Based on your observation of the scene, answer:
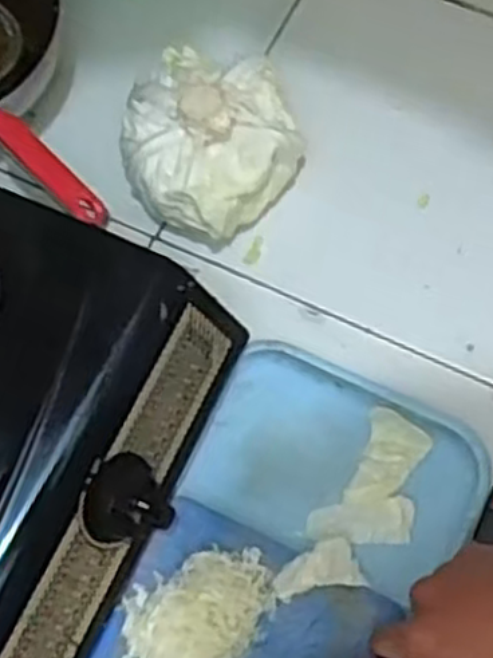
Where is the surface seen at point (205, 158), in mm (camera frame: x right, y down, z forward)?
(-29, -122, 684)

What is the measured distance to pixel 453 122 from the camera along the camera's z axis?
0.758 metres

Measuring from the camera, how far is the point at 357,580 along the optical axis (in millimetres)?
603

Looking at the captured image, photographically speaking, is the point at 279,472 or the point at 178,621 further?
the point at 279,472

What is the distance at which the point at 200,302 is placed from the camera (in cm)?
61.1

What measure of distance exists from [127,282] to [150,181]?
0.377ft

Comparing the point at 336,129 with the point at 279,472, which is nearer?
the point at 279,472

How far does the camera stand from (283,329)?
697 millimetres

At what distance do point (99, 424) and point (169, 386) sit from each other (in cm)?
5.5

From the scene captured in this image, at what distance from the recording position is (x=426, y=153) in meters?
0.743

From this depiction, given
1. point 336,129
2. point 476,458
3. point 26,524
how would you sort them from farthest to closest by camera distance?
point 336,129 → point 476,458 → point 26,524

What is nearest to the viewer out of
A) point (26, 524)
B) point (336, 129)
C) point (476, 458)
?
point (26, 524)

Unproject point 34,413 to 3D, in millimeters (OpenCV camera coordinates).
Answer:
(-125, 50, 577)

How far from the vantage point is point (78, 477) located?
559mm

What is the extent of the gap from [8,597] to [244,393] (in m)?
0.212

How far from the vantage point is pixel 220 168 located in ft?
2.238

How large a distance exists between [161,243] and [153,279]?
0.139 meters

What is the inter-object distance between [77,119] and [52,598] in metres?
0.429

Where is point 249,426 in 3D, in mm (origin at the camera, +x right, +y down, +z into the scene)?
(3, 68, 669)

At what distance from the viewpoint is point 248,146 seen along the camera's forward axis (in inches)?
26.75

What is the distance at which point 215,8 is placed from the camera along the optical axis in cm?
87.2

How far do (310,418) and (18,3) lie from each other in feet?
1.325
